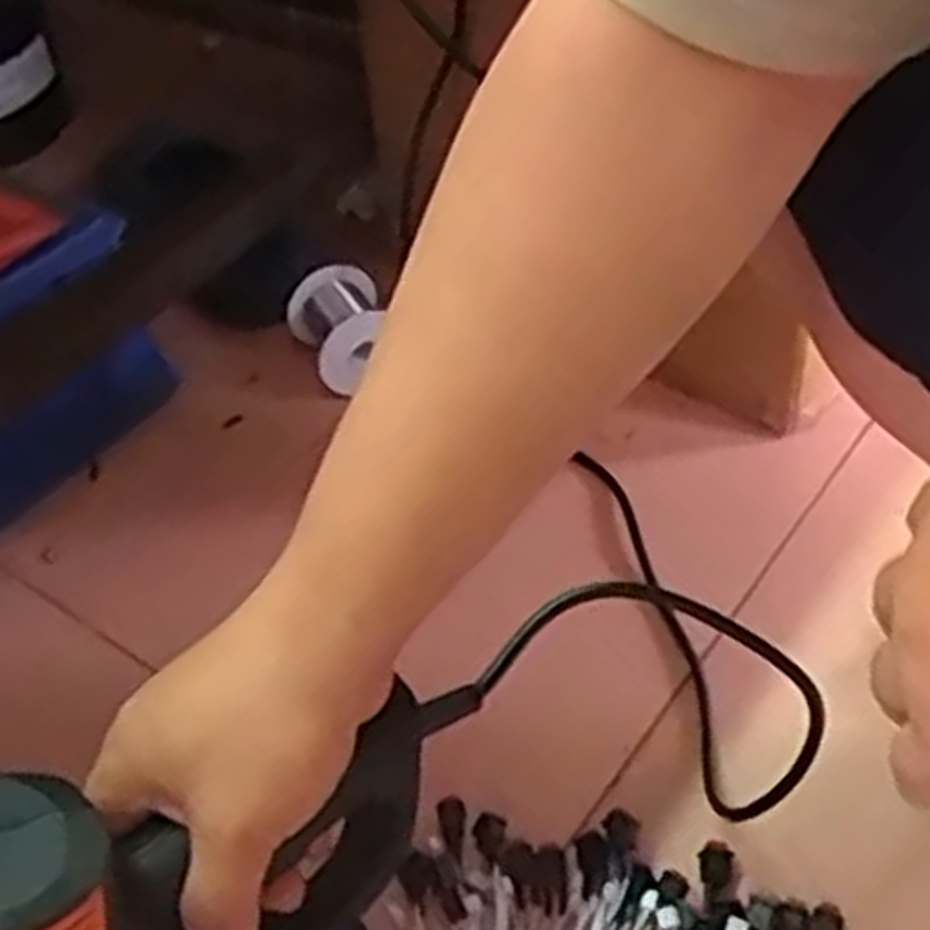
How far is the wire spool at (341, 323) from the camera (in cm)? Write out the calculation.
Opposite edges: (339, 263), (340, 397)
Real size ≈ 9.5 cm
Size in the image = √((340 − 339)² + (397 − 263)²) = 134 px
Focal length ≈ 1240 px
Distance from the camera = focal length × real size ÷ size in the image = 1240 × 9.5 ÷ 134 = 87.9 cm
